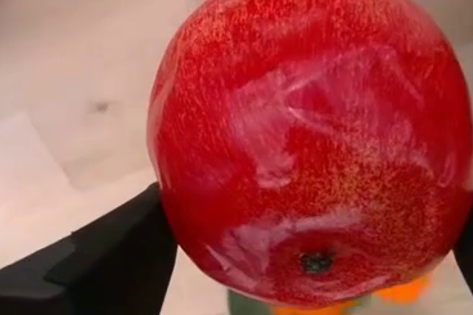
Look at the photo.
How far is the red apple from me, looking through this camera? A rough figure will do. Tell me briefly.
About 7 cm.

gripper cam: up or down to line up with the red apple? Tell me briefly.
I'd say up.

